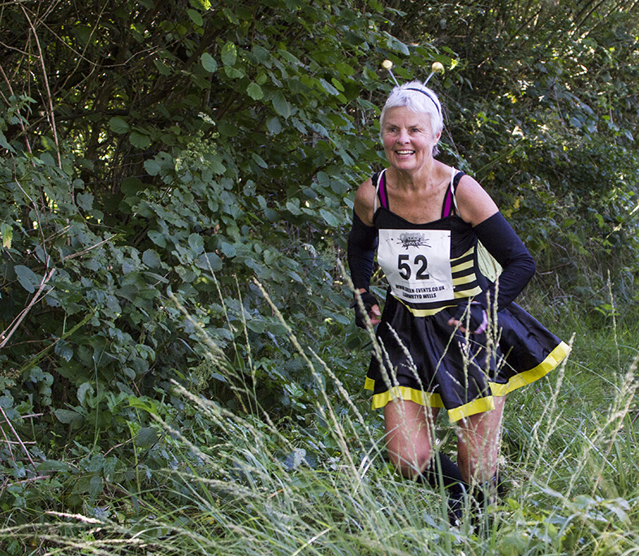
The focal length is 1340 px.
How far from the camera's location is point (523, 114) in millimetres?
14125

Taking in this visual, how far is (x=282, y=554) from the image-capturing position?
3.37 meters

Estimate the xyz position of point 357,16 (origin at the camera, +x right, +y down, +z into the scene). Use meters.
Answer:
(0.20, -1.35, 6.91)

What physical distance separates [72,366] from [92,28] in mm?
2456

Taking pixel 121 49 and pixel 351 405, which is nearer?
pixel 351 405

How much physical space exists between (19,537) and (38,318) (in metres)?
1.85

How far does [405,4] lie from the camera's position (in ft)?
39.6

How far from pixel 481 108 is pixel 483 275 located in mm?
8377

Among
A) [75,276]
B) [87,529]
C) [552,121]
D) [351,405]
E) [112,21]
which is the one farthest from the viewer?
[552,121]

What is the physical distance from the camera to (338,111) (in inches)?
302

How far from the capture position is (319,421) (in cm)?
610

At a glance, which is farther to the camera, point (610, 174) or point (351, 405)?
point (610, 174)

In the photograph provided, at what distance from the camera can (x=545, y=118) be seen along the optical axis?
13.9 m

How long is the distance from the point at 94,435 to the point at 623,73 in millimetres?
11565

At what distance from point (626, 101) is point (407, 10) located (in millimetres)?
4663

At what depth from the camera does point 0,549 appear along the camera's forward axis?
4.68 metres

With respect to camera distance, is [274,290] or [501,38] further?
[501,38]

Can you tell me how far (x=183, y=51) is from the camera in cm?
827

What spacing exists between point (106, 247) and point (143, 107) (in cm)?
181

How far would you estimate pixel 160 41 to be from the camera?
7.71m

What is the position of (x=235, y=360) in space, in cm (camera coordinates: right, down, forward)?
(-44, 43, 702)

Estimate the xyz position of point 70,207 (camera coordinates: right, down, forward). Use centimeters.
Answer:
(-110, -31, 593)

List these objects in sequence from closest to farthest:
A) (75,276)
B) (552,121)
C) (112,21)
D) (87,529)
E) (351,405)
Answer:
(351,405)
(87,529)
(75,276)
(112,21)
(552,121)
